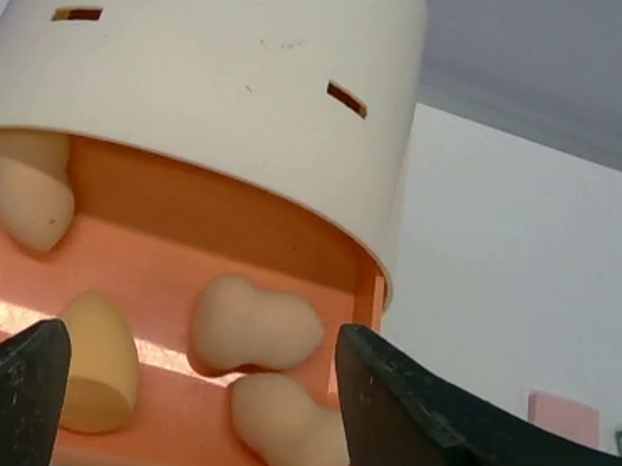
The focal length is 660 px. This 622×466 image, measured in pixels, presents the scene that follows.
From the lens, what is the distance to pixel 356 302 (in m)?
0.303

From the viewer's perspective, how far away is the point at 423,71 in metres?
0.606

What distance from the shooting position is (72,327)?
0.801 ft

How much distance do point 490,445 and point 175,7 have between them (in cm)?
21.8

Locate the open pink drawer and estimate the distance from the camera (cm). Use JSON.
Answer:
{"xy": [148, 250], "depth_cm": 28.8}

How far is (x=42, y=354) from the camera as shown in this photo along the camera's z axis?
0.125 m

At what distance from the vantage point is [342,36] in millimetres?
281

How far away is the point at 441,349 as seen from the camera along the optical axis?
50.9 centimetres

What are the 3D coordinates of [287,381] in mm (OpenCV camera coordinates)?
(-10, 60, 264)

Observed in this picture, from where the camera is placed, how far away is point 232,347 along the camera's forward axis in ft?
0.867

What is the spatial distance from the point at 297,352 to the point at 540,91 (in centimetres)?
42.5

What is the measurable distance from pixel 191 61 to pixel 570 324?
419 mm

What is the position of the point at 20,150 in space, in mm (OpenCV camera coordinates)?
(-114, -33, 248)

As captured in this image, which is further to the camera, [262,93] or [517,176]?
[517,176]

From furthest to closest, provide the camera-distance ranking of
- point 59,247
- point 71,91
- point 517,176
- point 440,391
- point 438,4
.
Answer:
point 517,176 → point 438,4 → point 59,247 → point 71,91 → point 440,391

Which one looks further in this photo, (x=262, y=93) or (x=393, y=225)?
(x=393, y=225)

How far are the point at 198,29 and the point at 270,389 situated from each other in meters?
0.143

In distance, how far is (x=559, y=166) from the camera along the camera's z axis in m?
0.610
